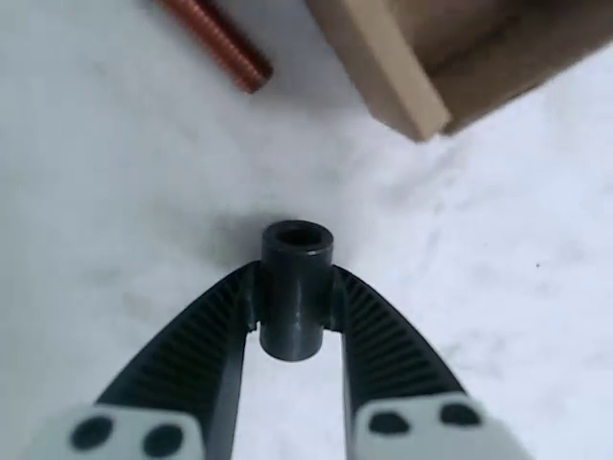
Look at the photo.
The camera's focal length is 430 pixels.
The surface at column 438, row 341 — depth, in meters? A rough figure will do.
0.16 meters

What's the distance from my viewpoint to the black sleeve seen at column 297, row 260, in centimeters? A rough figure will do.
11 centimeters

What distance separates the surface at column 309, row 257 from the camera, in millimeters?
114 millimeters

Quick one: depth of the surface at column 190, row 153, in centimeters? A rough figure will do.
13 centimeters

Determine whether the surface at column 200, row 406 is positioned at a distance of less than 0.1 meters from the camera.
yep

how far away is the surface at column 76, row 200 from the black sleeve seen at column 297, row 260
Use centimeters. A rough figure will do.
7 centimeters

